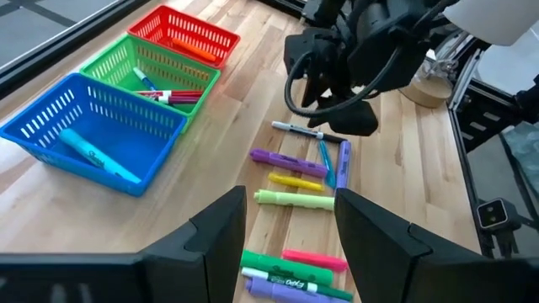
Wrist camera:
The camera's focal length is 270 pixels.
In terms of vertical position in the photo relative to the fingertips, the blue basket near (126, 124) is further up.
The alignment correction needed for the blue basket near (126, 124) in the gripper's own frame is 21.1 centimetres left and 3.5 centimetres down.
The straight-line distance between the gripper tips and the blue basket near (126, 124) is 34.3 centimetres.
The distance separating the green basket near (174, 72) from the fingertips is 39.1 centimetres.
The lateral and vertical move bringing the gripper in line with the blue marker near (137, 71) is 22.5 centimetres left and 3.2 centimetres up.
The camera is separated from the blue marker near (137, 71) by 43.2 centimetres.
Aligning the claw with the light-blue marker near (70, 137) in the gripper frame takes 25.5 centimetres left and 3.8 centimetres down.
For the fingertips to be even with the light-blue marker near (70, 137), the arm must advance 21.7 centimetres.
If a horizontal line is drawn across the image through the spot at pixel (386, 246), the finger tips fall above it.
